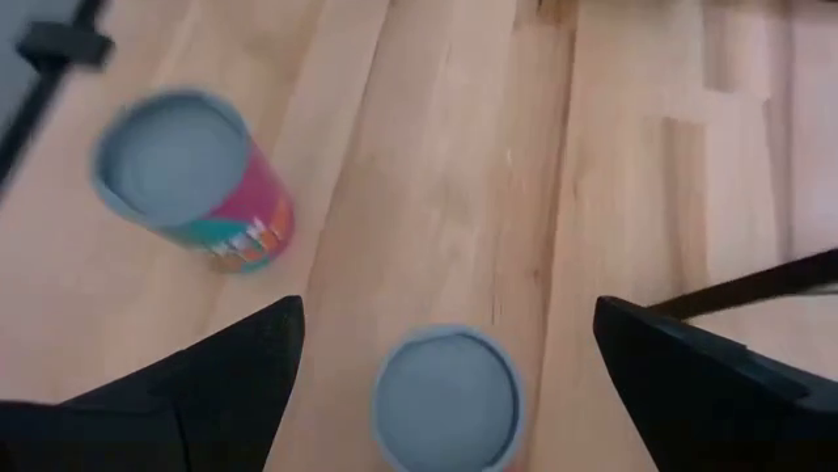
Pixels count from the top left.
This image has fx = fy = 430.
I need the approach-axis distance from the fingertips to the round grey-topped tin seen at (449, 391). 52 millimetres.
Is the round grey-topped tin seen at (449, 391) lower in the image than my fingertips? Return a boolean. True.
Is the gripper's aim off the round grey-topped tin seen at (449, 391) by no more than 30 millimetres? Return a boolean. False
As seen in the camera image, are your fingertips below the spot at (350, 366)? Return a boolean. False.
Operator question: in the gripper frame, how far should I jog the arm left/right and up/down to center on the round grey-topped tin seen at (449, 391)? Right by 4 millimetres, down by 69 millimetres.
